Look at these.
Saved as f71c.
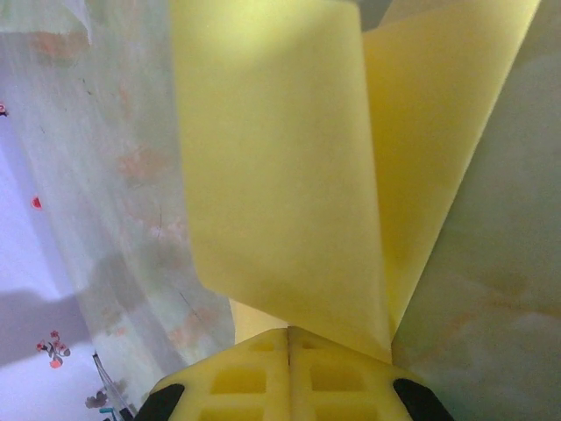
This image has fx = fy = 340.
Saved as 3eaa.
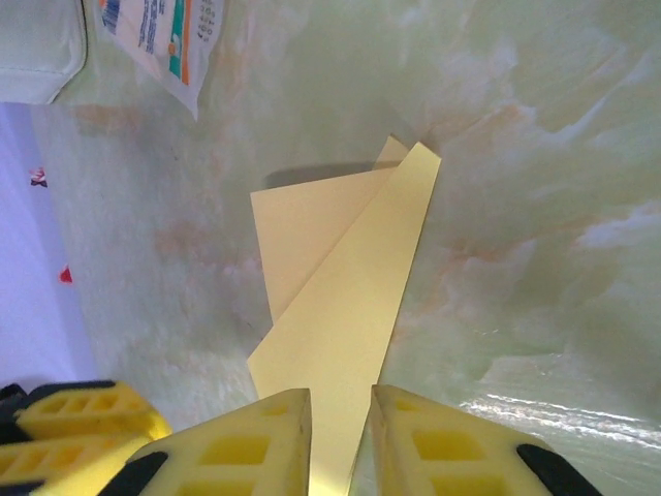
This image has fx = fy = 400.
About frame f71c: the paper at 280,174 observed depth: 8 centimeters
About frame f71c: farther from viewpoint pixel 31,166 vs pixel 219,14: pixel 31,166
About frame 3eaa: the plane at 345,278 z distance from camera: 15 centimeters
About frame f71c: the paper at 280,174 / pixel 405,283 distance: 3 centimeters
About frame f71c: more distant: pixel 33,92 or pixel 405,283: pixel 33,92
